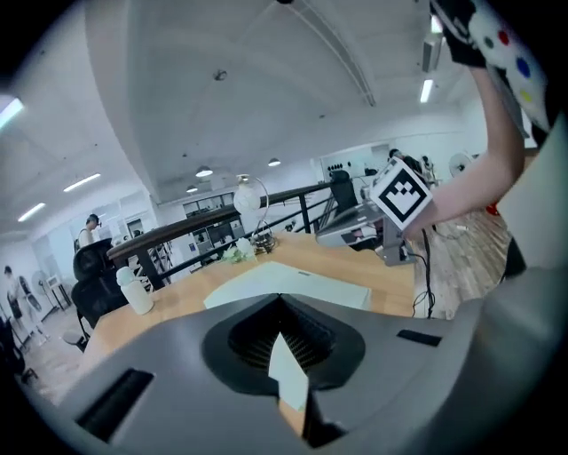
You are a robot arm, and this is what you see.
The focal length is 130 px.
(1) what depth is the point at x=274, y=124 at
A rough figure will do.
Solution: 3.78 m or so.
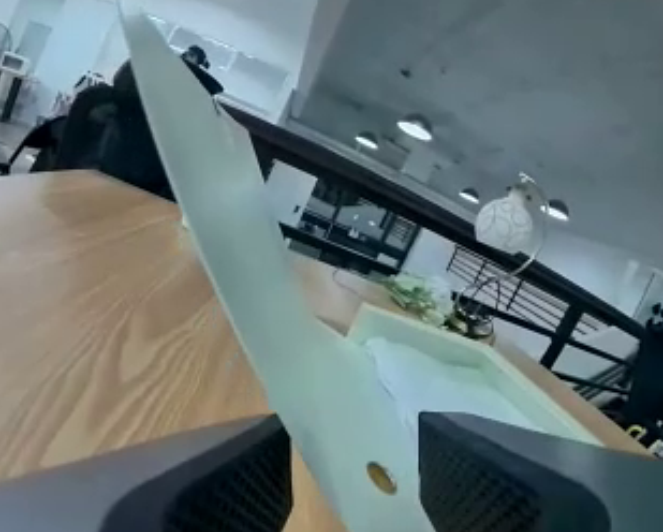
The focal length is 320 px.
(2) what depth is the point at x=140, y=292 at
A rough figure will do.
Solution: 0.32 m or so.
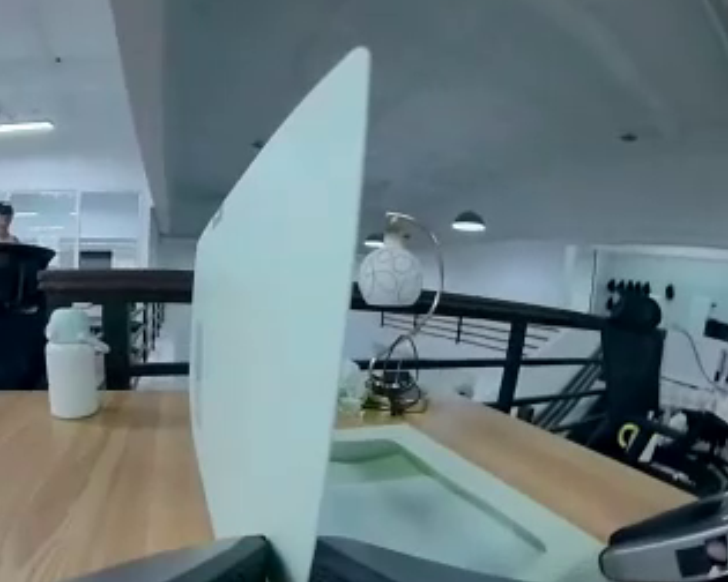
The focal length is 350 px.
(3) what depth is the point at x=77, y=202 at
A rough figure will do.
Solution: 3.74 m or so.
